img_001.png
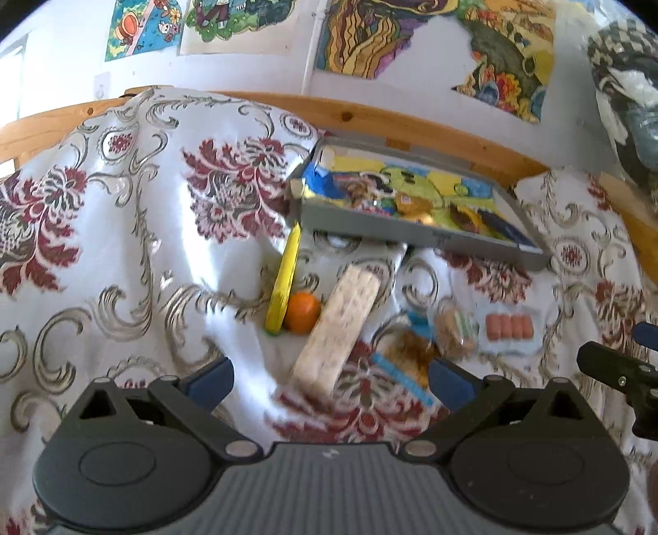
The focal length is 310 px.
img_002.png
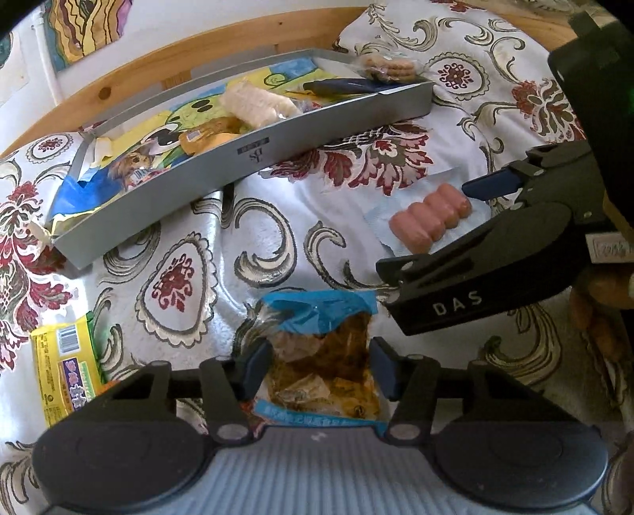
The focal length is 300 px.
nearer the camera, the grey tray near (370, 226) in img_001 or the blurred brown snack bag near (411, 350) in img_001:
the blurred brown snack bag
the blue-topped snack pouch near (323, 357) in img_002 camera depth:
5.6 inches
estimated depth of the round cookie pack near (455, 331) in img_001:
10.7 inches
